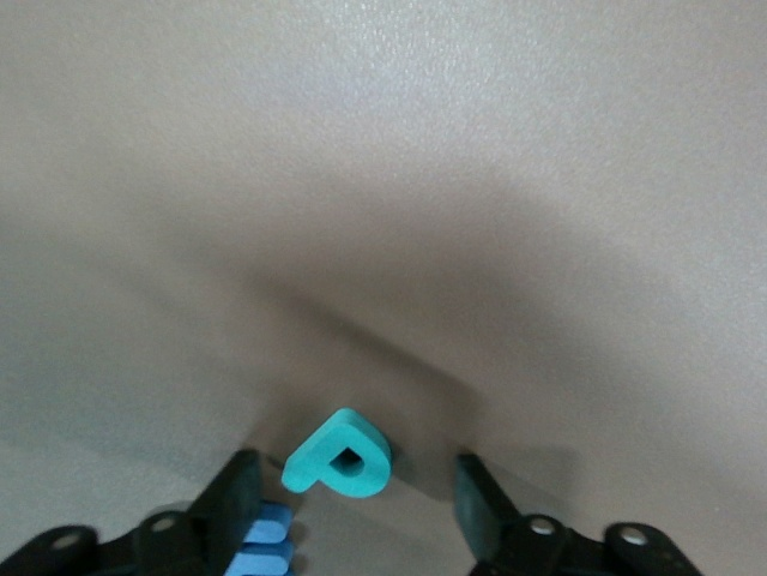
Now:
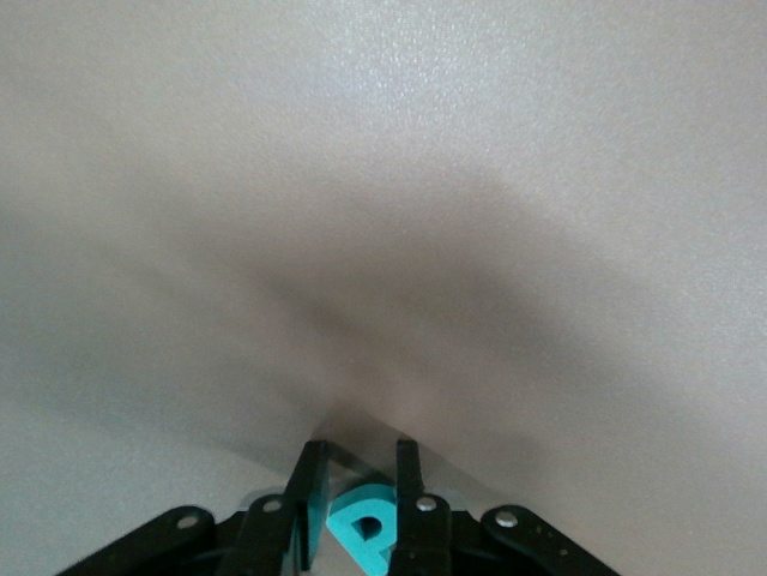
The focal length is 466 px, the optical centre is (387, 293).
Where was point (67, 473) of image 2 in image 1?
[34, 456]
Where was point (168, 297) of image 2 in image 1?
[135, 256]
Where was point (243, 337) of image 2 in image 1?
[219, 300]
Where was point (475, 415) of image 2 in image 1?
[477, 383]
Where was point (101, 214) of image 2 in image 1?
[56, 163]
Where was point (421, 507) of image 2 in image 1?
on the gripper
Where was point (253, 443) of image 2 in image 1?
[234, 418]
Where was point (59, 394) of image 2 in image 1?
[20, 368]
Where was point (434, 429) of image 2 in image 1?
[432, 398]
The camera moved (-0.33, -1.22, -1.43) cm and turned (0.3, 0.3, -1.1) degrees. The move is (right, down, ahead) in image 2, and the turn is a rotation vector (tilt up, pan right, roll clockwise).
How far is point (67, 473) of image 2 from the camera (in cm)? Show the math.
In image 1: (34, 456)
Lens distortion: small
Without the rotation = (34, 456) rotated by (-0.3, -0.3, 1.1) degrees = (26, 453)
Parallax in x = 26 - 67 = -41 px
Pixels from centre = 26 - 387 = -361 px
Depth = (focal length * move right - pixels from centre * move ahead) / parallax = (466 * (-0.33) - (-361) * (-1.43)) / (-41) = (-153.78 - 516.23) / (-41) = -670.01 / (-41) = 16.3 cm
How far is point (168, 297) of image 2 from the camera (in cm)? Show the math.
In image 1: (135, 256)
Lens distortion: small
Without the rotation = (135, 256) rotated by (-0.3, -0.3, 1.1) degrees = (133, 253)
Parallax in y = 253 - 297 = -44 px
Pixels from centre = 253 - 293 = -40 px
Depth = (focal length * move down - pixels from centre * move ahead) / parallax = (466 * (-1.22) - (-40) * (-1.43)) / (-44) = (-568.52 - 57.2) / (-44) = -625.72 / (-44) = 14.2 cm
